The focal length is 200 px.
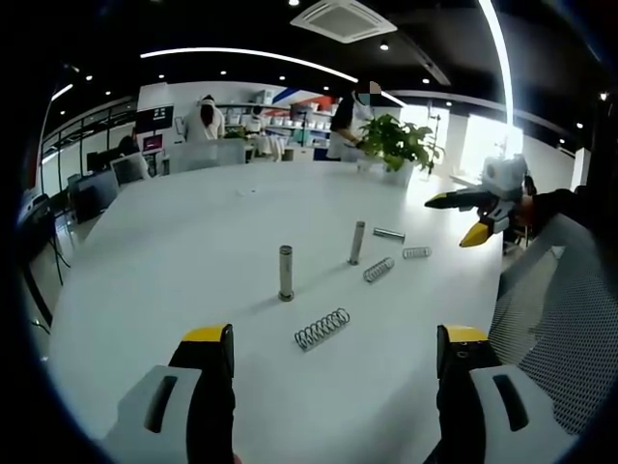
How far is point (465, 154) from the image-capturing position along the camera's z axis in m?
2.978

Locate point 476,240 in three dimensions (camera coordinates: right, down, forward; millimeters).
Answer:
(203, 3, 216)

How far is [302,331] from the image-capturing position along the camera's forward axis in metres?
0.169

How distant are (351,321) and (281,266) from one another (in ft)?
0.283

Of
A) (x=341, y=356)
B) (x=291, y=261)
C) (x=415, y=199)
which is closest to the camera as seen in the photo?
(x=341, y=356)

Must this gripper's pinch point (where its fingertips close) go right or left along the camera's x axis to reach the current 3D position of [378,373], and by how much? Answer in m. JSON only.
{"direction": "right", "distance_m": 0.041}

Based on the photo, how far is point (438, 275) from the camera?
0.272 meters

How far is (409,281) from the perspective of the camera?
0.831 ft

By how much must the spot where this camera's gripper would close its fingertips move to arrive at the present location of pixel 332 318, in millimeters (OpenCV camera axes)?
(5, 21, 73)

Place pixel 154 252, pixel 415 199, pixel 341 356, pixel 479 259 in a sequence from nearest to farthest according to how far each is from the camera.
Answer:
pixel 341 356
pixel 154 252
pixel 479 259
pixel 415 199

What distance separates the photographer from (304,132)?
333.8cm

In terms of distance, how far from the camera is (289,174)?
0.836 meters

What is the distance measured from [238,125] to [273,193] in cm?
361.9

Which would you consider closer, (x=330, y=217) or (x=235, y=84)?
(x=330, y=217)

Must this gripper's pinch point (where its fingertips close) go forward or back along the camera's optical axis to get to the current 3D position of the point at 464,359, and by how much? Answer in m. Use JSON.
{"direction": "back", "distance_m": 0.055}

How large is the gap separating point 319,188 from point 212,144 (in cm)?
76.5

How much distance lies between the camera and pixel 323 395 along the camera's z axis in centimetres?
11.5

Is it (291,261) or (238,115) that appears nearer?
(291,261)

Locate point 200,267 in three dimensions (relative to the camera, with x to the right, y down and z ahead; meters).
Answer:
(-0.160, 0.038, 0.227)

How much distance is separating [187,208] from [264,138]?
88.42 inches

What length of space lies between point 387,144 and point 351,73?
4053mm

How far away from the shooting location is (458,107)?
2845 mm

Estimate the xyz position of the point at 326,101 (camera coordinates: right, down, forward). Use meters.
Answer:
(0.068, -3.120, 3.942)

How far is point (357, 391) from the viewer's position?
12.0cm

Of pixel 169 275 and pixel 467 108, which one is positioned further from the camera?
pixel 467 108

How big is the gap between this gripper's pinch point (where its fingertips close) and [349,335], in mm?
66

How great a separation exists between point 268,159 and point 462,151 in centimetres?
350.9
